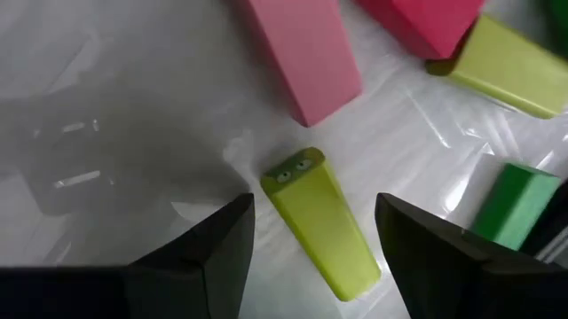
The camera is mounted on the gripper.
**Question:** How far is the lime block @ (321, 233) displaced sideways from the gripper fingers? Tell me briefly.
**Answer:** About 0.5 centimetres to the right.

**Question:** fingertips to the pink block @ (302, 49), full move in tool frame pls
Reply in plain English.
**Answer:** To get to the pink block @ (302, 49): 0.5 centimetres to the left, 5.6 centimetres up and 0.5 centimetres back.

